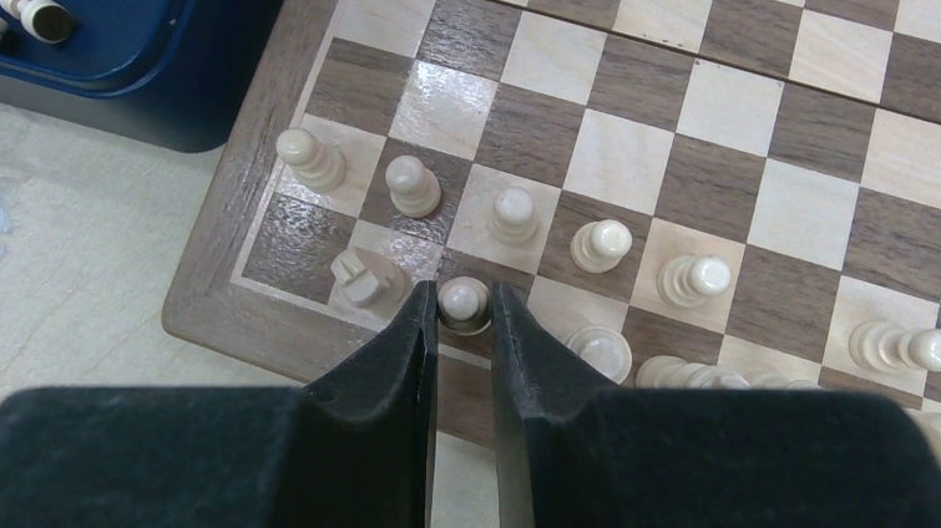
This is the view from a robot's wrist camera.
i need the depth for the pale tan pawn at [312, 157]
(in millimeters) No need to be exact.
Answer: 160 mm.
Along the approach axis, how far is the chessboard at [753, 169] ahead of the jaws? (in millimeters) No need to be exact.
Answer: 46 mm.
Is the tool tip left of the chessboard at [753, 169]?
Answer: Yes.
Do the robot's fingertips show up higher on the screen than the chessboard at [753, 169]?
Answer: No.
